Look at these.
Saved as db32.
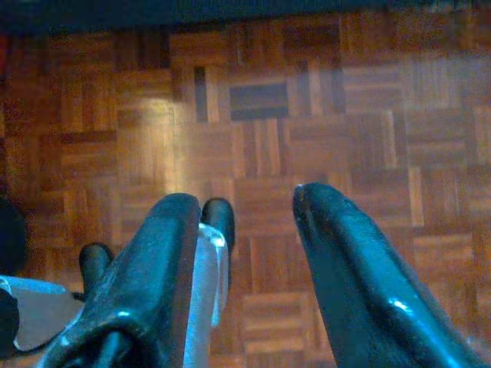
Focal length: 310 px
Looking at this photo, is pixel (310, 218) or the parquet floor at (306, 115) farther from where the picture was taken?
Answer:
parquet floor at (306, 115)
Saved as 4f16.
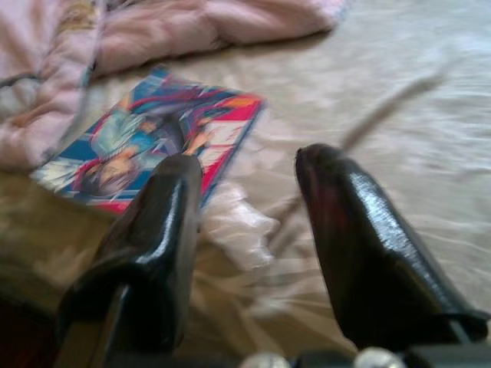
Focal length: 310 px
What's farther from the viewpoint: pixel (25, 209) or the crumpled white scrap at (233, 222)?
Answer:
pixel (25, 209)
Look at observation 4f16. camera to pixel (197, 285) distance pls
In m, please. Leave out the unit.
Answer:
0.23
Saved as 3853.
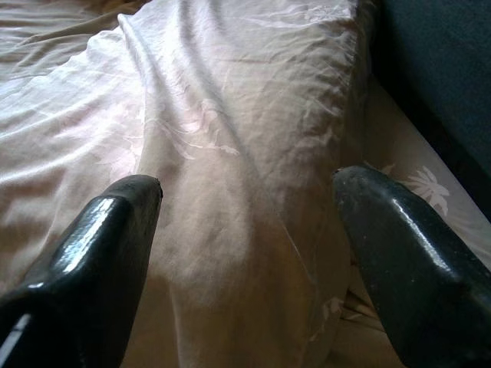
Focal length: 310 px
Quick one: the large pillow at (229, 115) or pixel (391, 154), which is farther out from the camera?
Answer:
pixel (391, 154)
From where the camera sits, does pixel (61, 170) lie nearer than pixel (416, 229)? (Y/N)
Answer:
N
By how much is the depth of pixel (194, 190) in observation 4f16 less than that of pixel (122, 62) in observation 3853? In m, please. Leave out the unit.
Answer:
0.27
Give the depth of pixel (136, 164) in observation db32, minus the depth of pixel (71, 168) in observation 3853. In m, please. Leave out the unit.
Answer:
0.46
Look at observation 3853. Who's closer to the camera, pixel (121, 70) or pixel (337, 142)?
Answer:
pixel (337, 142)
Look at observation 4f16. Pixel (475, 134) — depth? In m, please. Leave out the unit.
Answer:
0.34
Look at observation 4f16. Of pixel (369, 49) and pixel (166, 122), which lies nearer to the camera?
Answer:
pixel (166, 122)
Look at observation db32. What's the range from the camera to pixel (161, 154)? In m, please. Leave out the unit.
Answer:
0.69
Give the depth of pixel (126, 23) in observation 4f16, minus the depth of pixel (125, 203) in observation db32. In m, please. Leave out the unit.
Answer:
-0.26
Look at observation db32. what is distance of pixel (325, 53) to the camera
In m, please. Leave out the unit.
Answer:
0.68
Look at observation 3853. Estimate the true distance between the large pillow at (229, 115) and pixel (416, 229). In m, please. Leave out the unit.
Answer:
0.20
